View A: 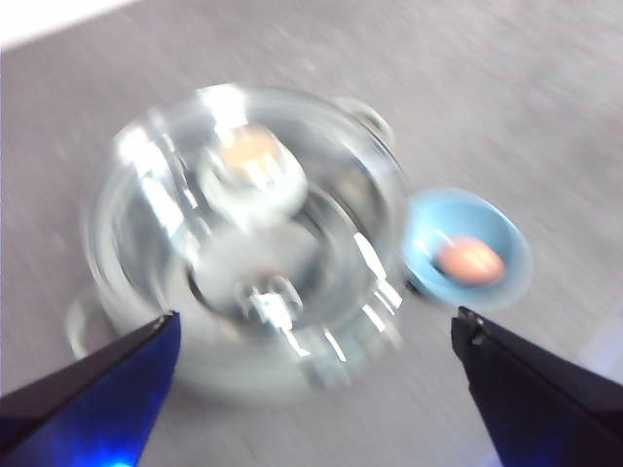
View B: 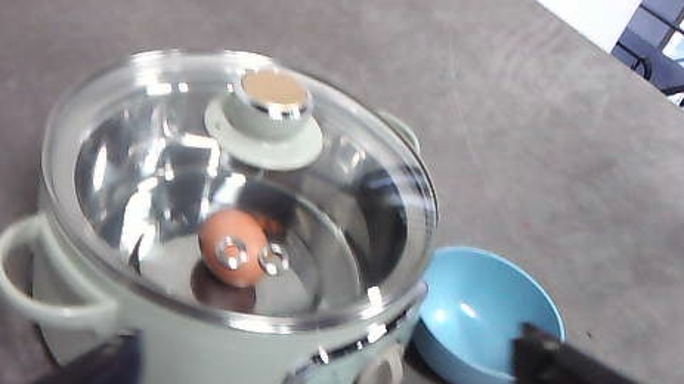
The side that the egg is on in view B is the left.
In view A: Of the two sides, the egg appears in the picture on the right.
